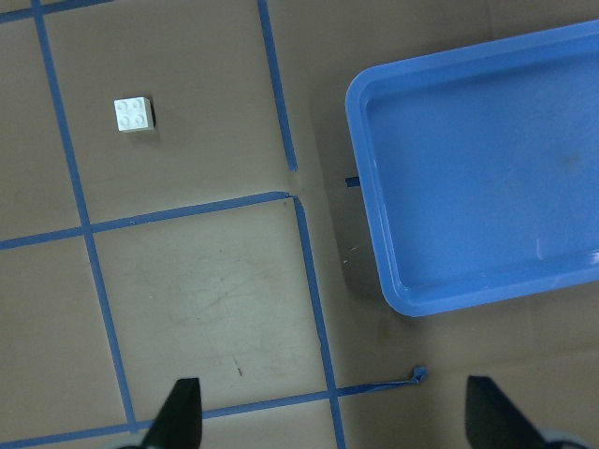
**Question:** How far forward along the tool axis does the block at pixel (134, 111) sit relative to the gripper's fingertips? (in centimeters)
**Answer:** 29.3 centimeters.

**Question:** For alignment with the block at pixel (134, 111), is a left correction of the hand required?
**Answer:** Yes.

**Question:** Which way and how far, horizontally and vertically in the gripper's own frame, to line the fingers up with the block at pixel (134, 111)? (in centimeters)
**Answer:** Left 18.2 centimeters / up 14.3 centimeters.

